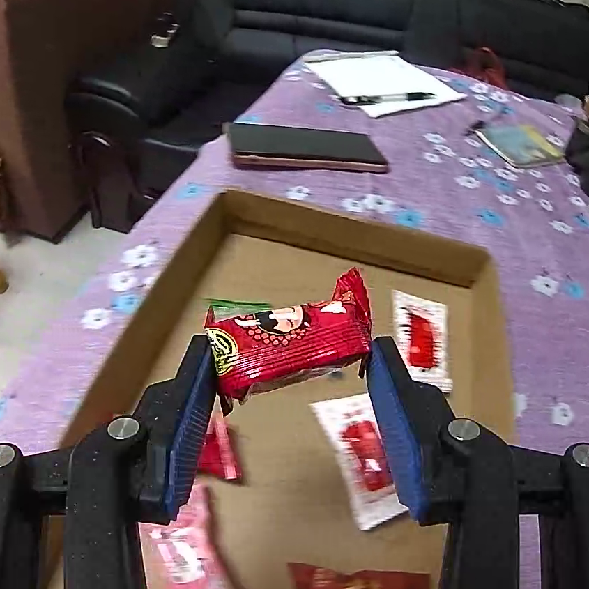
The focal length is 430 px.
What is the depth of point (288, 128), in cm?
44.0
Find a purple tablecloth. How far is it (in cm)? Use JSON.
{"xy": [562, 256], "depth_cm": 33.9}
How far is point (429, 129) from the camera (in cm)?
50.6
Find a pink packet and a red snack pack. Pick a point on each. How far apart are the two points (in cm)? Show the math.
Pink packet: pixel (193, 583), depth ≈ 13.2 cm
Red snack pack: pixel (291, 343), depth ≈ 11.2 cm
Offset in the image plane ≈ 12.5 cm
Depth offset = 13.2 − 11.2 = 2.0 cm
Distance = √(offset in the image plane² + depth offset²) = √(12.5² + 2.0²) = 12.7 cm
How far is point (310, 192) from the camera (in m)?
0.377
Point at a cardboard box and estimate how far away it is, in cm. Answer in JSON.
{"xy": [353, 231], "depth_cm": 30.3}
